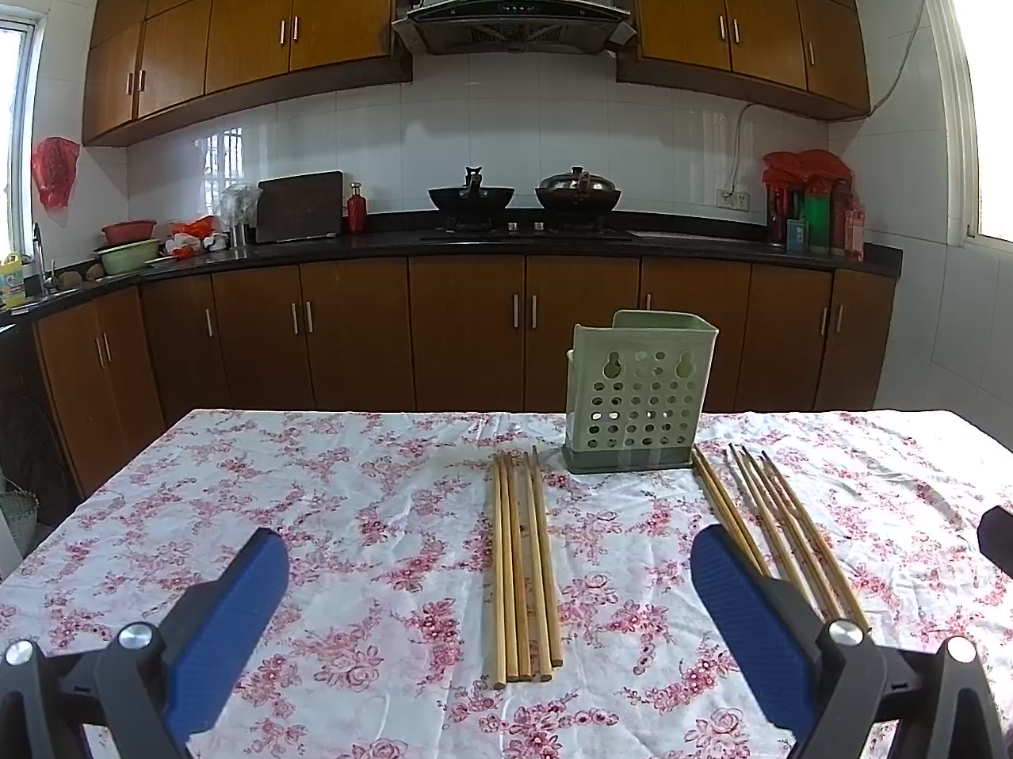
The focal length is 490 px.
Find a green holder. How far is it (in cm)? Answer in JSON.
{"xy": [642, 393], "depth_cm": 43.1}
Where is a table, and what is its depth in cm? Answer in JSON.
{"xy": [353, 753], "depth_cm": 19.2}
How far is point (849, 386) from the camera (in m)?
1.638
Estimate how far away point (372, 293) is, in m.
1.574
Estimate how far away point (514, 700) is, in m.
0.230
